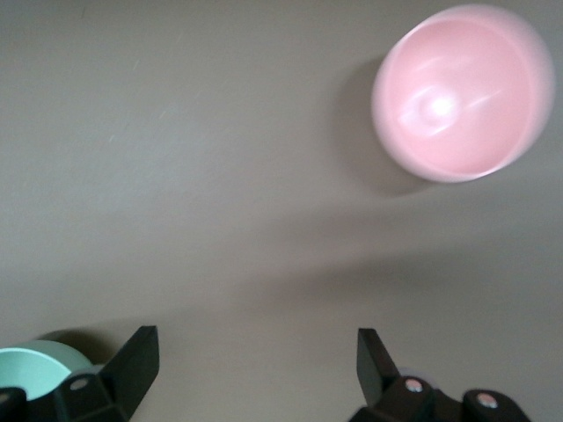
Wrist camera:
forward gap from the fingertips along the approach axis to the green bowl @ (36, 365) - 171 millimeters
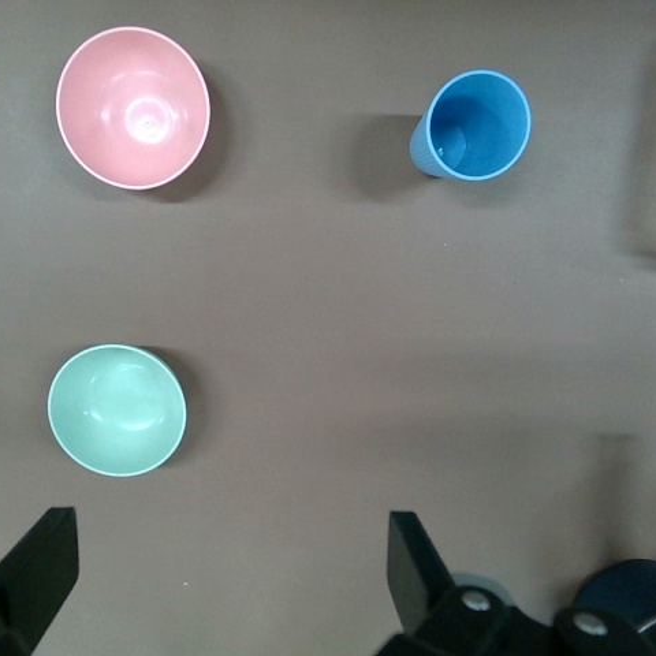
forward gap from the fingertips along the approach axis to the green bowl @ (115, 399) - 397 millimeters
